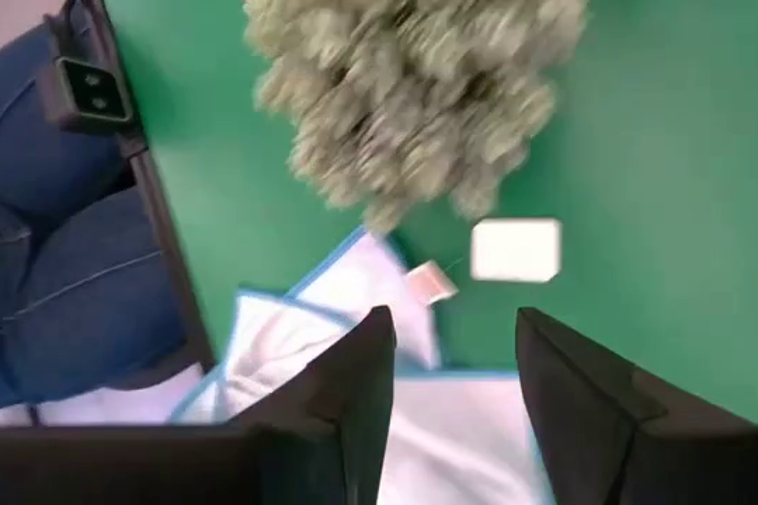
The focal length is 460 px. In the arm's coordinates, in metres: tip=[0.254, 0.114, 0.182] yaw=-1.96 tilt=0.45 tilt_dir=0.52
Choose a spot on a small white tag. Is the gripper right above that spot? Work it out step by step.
Small white tag: at (515, 250)
Going straight down, the gripper lands at: (541, 256)
Error right in the image ≈ -0.015 m
Error up in the image ≈ 0.003 m
Image right, in the arm's axes = (cos(yaw), sin(yaw)) = (cos(-1.96), sin(-1.96)) = (-0.379, -0.925)
Image up, in the arm's axes = (-sin(yaw), cos(yaw)) = (0.925, -0.379)
Move = error right × image right + error up × image up = -0.015 × (-0.379, -0.925) + 0.003 × (0.925, -0.379) = (0.008, 0.013) m
Target = tip + move = (0.254, 0.114) + (0.008, 0.013) = (0.262, 0.127) m
Length of the move = √(0.008² + 0.013²) = 0.015 m
Lined up (within 0.02 m)? 0.015 < 0.02, so yes
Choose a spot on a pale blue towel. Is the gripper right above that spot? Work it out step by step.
Pale blue towel: at (281, 335)
Going straight down, the gripper lands at: (541, 256)
Error right in the image ≈ -0.185 m
Error up in the image ≈ -0.066 m
Image right, in the arm's axes = (cos(yaw), sin(yaw)) = (cos(-1.96), sin(-1.96)) = (-0.379, -0.925)
Image up, in the arm's axes = (-sin(yaw), cos(yaw)) = (0.925, -0.379)
Move = error right × image right + error up × image up = -0.185 × (-0.379, -0.925) + (-0.066) × (0.925, -0.379) = (0.009, 0.196) m
Target = tip + move = (0.254, 0.114) + (0.009, 0.196) = (0.263, 0.310) m
Length of the move = √(0.009² + 0.196²) = 0.196 m
Lined up (within 0.02 m)? 0.196 ≥ 0.02, so no
